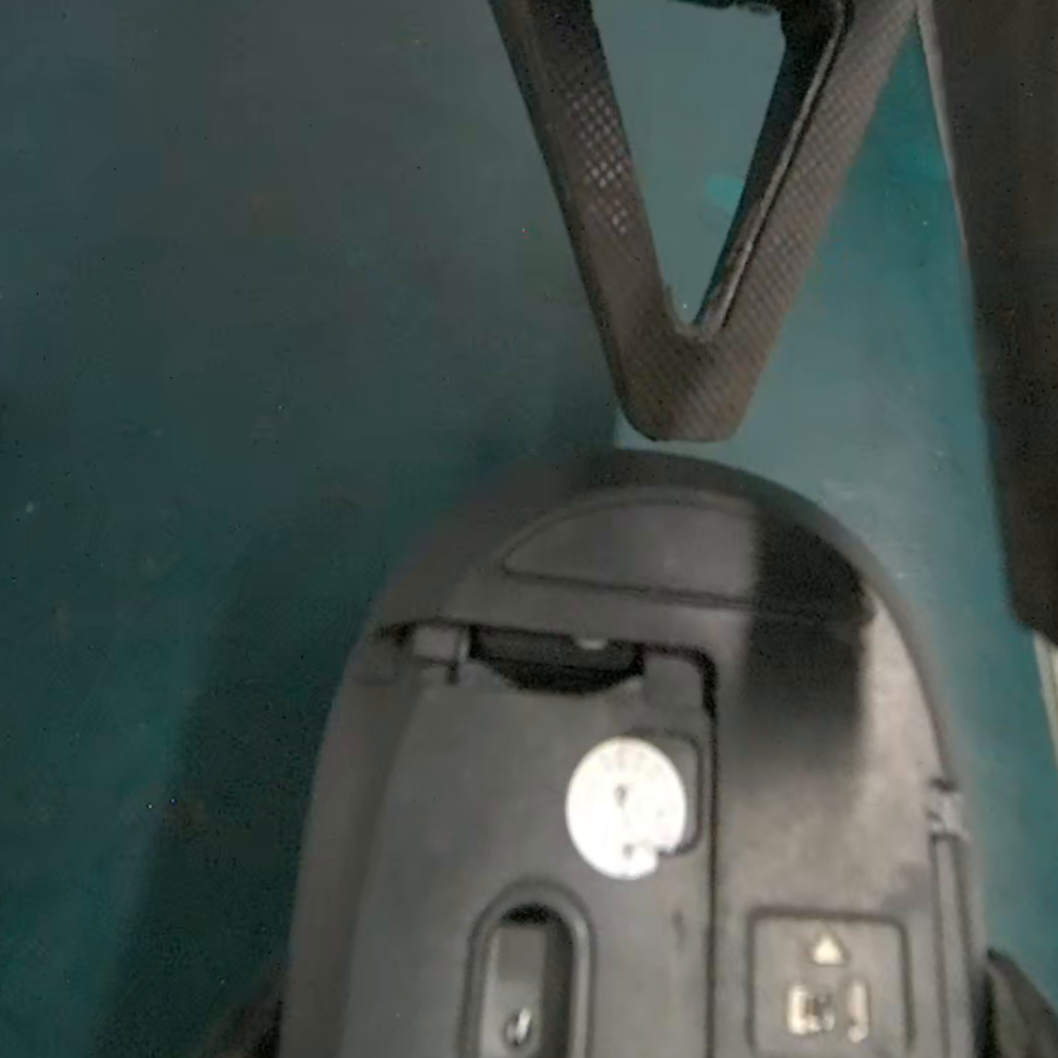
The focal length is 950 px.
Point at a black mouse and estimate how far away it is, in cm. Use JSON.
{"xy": [620, 822], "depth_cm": 7.3}
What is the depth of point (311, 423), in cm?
15.4
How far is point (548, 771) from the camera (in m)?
0.074
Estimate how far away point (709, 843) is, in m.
0.074
